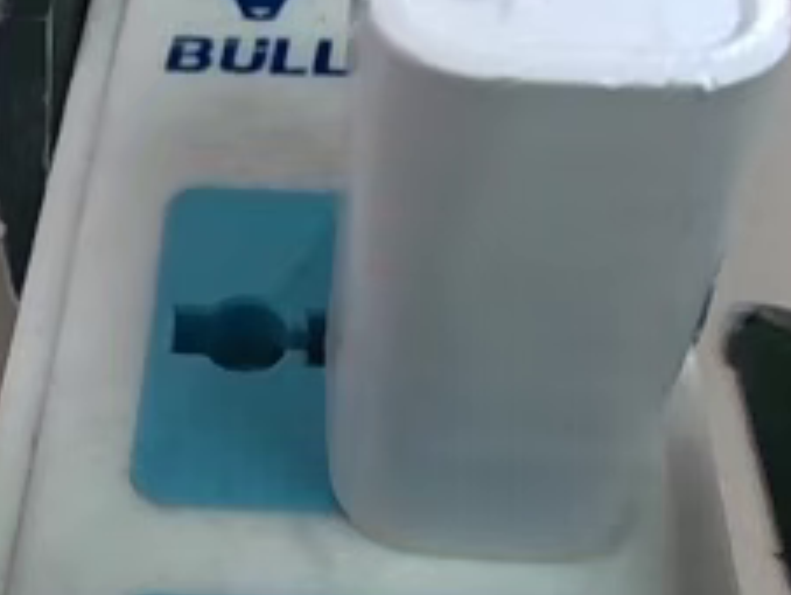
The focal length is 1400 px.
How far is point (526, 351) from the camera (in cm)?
8.5
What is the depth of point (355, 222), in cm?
8.6
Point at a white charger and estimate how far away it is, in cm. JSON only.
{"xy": [558, 141], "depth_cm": 7.3}
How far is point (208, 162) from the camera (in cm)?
12.8
